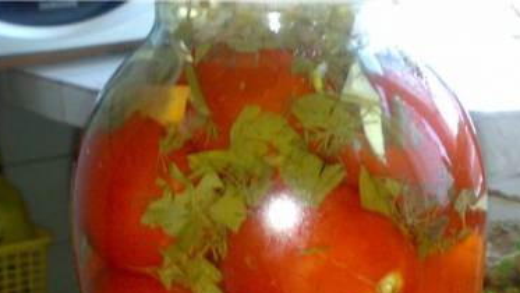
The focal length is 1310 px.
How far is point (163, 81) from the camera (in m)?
0.556
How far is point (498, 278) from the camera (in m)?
0.787
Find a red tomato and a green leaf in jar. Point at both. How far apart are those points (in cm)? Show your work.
Red tomato: pixel (319, 271), depth ≈ 53.2 cm
Green leaf in jar: pixel (367, 105), depth ≈ 54.9 cm
Difference across the image ≈ 7.2 cm
Depth difference = 54.9 - 53.2 = 1.7 cm
Distance = √(difference across the image² + depth difference²) = √(7.2² + 1.7²) = 7.4 cm
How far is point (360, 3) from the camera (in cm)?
55.4
